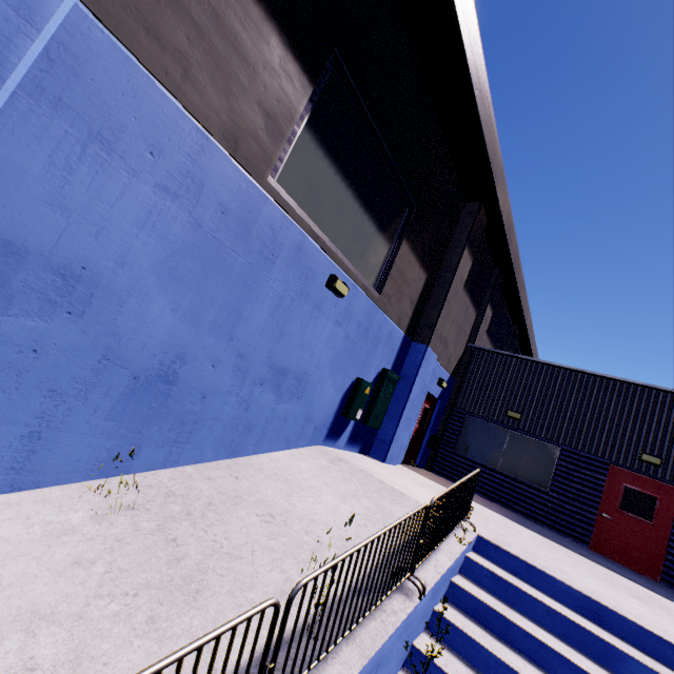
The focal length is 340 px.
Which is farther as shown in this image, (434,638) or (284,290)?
(284,290)

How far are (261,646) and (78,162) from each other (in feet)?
15.4

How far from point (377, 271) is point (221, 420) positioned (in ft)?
16.0

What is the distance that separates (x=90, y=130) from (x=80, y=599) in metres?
4.24

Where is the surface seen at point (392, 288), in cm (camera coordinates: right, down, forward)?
(140, -124, 854)

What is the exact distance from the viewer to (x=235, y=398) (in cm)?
552

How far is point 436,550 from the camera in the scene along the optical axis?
4625mm

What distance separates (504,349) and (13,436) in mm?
19283

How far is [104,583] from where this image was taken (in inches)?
110

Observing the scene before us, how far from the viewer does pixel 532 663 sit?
3.82 m

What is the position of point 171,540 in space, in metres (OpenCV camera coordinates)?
(-1.71, 2.11, 3.48)

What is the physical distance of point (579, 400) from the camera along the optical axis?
35.7 ft

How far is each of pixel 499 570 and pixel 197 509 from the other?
4.36 m

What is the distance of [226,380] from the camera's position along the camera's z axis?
17.5 feet

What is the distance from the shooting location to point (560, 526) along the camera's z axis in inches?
394

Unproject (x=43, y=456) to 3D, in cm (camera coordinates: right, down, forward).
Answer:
(-322, 131, 370)

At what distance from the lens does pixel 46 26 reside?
2.70 metres

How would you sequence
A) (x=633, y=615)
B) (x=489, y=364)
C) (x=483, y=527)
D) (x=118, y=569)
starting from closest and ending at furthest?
1. (x=118, y=569)
2. (x=633, y=615)
3. (x=483, y=527)
4. (x=489, y=364)

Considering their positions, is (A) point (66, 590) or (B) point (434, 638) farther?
(B) point (434, 638)

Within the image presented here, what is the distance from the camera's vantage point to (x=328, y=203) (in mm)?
6367

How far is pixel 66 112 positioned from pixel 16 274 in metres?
1.64

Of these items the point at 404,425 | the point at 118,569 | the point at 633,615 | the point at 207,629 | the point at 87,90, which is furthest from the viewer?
the point at 404,425

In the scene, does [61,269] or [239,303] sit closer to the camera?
[61,269]
